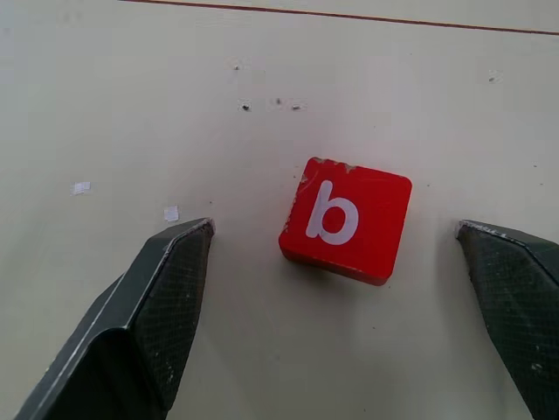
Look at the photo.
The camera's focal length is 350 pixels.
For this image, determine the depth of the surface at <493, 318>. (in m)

roughly 0.080 meters

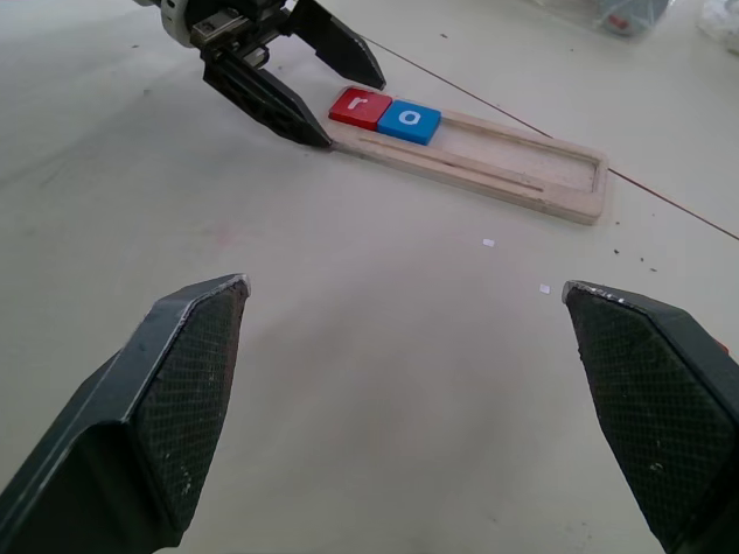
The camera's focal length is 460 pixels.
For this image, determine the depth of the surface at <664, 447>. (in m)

roughly 0.068 meters

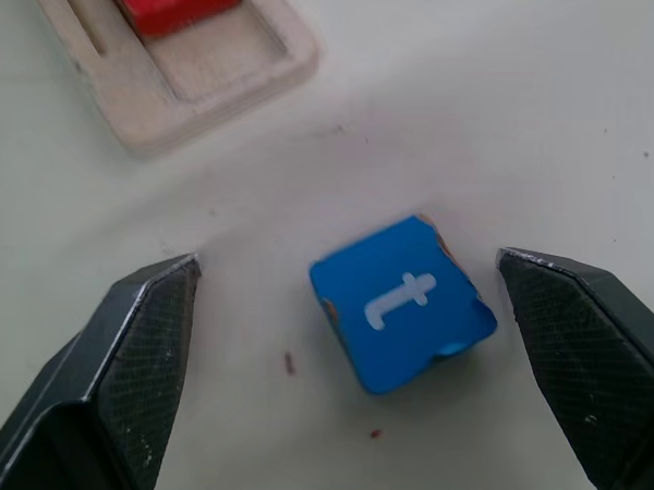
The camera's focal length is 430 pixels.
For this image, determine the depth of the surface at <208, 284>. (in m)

roughly 0.103 meters

